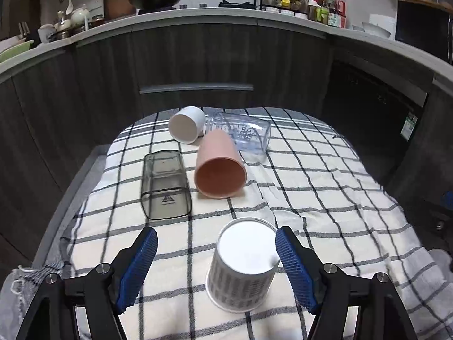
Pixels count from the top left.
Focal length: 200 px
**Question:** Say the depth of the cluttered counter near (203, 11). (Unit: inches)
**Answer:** 25.1 in.

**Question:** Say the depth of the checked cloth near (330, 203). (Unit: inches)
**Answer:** 11.3 in.

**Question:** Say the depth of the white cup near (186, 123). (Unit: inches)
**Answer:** 14.9 in.

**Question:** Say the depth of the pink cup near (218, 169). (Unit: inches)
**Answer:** 12.1 in.

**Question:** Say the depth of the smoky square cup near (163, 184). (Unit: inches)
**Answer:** 12.4 in.

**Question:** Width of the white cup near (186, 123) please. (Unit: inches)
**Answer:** 3.3 in.

